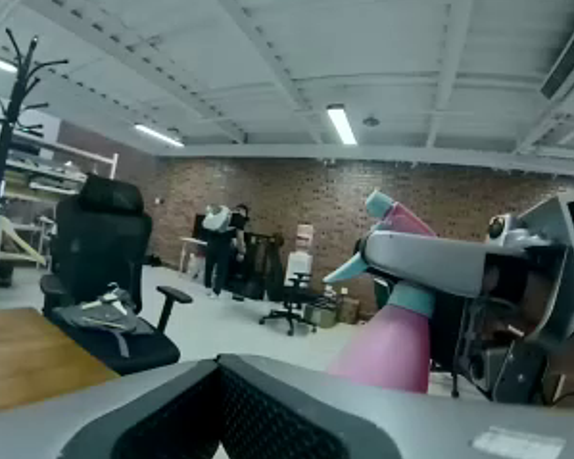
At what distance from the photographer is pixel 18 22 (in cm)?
161.7

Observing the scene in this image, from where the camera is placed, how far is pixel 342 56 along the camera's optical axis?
2.547m

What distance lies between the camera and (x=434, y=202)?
3975 mm

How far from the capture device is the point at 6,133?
2.333 feet

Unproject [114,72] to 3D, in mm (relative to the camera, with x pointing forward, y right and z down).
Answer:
(2809, -2026, -1953)

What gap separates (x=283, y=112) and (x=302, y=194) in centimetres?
125.5

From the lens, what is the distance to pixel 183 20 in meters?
2.040

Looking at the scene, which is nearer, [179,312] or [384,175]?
[179,312]

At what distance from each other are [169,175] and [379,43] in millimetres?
4168

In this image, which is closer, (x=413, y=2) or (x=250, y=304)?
(x=413, y=2)

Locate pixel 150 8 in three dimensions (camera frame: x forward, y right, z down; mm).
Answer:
(1851, -1041, -1875)

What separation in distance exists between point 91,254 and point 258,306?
9.861ft

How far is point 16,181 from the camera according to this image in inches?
96.09

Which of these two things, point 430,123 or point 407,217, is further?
point 430,123

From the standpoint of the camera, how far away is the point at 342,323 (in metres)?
3.981

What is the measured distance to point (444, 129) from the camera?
12.710 ft

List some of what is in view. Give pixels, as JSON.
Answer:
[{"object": "spray bottle", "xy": [398, 329]}]

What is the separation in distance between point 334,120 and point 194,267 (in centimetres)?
303.4
